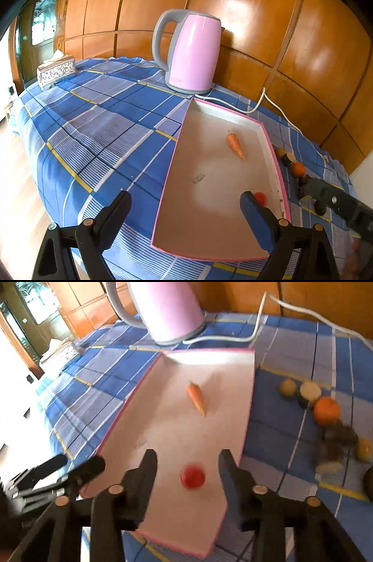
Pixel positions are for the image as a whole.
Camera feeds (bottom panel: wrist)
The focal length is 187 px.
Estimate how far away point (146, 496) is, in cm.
7.8
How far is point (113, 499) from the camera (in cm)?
6.7
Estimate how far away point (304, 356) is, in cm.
28.5
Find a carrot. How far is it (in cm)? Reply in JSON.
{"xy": [196, 397], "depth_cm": 26.9}
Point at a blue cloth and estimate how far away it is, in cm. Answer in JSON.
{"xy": [282, 435], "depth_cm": 21.0}
